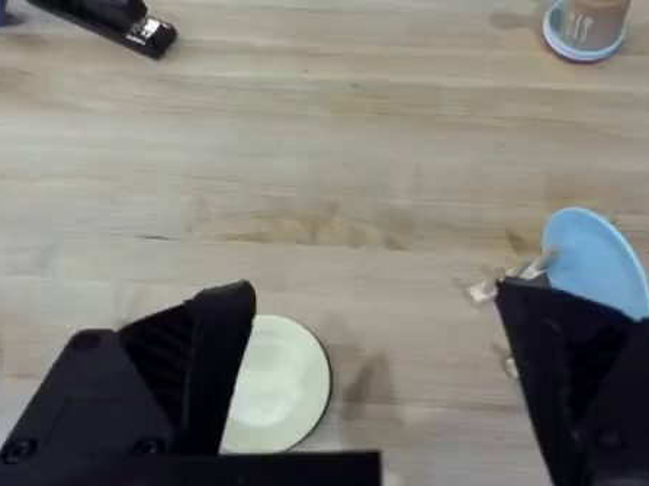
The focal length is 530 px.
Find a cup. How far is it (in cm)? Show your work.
Location: (584, 26)
Opposite edges: (561, 25), (623, 25)
Size in the image = 623 - 561 = 62 px
Physical size ≈ 5.7 cm
Depth = focal length · physical size / size in the image = 530 · 5.7 / 62 = 48.7 cm
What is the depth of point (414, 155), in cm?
51.8
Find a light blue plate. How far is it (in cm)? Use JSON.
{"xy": [598, 261], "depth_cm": 39.1}
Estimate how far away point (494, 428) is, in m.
0.43
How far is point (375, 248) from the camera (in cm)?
48.7
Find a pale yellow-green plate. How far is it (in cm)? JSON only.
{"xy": [282, 380], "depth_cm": 44.5}
